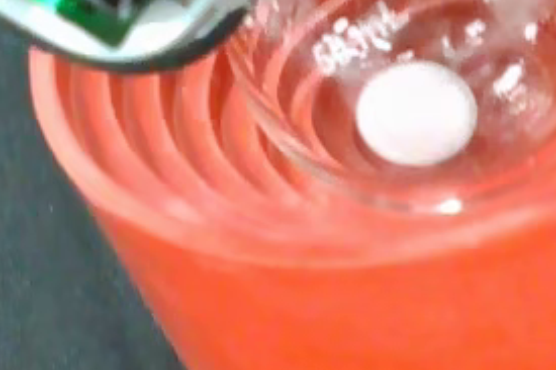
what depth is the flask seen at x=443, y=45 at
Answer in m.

0.146

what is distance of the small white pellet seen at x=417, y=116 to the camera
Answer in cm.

14.4

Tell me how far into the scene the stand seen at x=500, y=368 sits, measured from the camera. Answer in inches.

5.2

